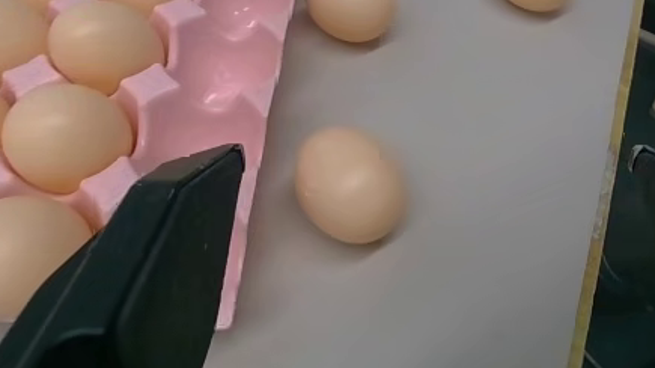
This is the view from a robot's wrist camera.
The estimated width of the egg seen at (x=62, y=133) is 1.5 inches.
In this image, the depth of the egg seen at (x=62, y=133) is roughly 7.6 inches.
